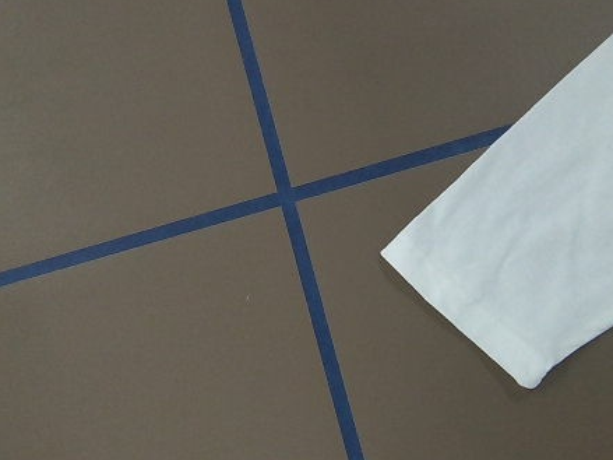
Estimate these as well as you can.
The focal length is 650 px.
Looking at this photo, what's the depth of the surface at (179, 456)? Roughly is fine.
Roughly 42 cm.
Let me know the depth of the surface at (538, 413). Roughly is fine.
Roughly 40 cm.
So how far away from us is the surface at (80, 334) in this picture? Roughly is fine.
It's about 44 cm away.
Quick one: depth of the surface at (97, 48)? Roughly is fine.
It's 48 cm away.
